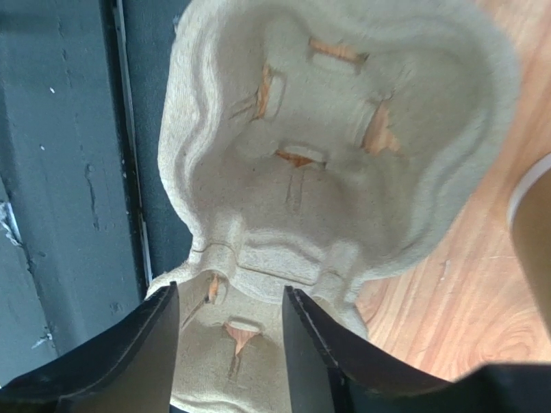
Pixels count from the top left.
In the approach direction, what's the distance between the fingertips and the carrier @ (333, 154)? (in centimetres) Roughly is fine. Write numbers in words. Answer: Seven centimetres.
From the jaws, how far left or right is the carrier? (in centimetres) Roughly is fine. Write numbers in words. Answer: Four centimetres to the right.
